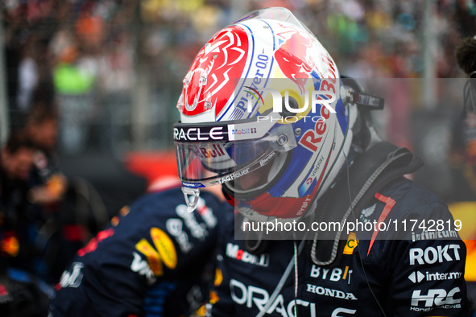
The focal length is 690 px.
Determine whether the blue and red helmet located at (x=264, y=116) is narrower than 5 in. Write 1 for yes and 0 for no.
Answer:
0
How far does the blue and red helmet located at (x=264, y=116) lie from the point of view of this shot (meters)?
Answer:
1.060 m
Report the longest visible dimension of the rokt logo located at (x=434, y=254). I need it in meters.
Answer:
0.071 m
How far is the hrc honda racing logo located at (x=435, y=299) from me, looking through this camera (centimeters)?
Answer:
99.3 cm
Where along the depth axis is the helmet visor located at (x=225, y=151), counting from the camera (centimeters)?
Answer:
107.3 cm
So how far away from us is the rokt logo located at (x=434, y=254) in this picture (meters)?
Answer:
1.003 m
